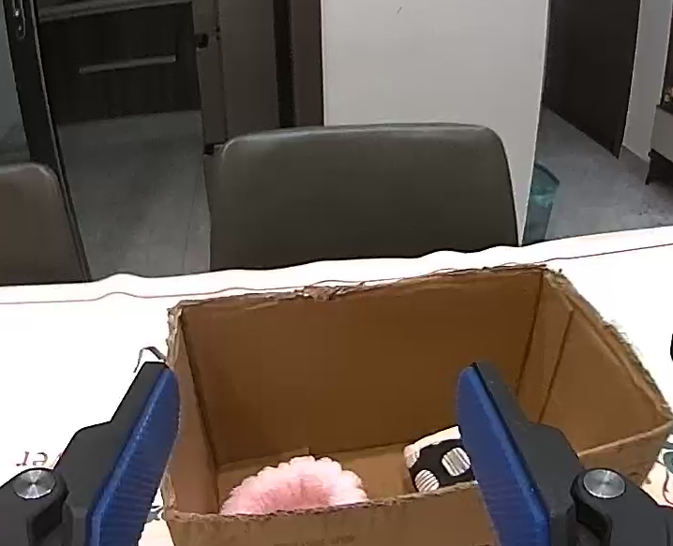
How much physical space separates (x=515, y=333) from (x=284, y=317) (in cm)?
15.5

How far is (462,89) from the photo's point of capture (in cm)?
139.5

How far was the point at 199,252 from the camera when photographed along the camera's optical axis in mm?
2061

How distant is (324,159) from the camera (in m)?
0.67

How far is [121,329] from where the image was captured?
537 millimetres

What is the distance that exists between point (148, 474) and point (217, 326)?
22.8 centimetres

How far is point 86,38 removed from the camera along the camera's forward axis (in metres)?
2.89

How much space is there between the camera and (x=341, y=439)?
0.40 meters

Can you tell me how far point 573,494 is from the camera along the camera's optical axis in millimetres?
82

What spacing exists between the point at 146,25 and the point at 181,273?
5.847 feet

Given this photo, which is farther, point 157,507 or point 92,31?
point 92,31

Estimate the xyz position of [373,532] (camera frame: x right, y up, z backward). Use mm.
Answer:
(16, -107, -220)

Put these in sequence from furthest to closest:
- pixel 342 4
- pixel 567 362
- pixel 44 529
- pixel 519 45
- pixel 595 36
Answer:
pixel 595 36, pixel 519 45, pixel 342 4, pixel 567 362, pixel 44 529

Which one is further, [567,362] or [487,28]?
[487,28]

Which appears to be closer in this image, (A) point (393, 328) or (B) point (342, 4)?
(A) point (393, 328)

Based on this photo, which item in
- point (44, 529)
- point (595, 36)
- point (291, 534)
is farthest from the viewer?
point (595, 36)

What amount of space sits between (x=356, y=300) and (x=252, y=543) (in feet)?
0.52

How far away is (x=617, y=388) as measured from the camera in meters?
0.28

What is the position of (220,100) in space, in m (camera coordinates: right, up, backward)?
(-0.331, 0.490, -1.573)

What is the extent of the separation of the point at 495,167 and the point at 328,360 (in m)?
0.44

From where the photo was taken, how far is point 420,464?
34.6 centimetres

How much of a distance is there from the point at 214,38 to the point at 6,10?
0.58 meters

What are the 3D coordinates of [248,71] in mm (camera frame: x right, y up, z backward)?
(-238, 547, -1492)
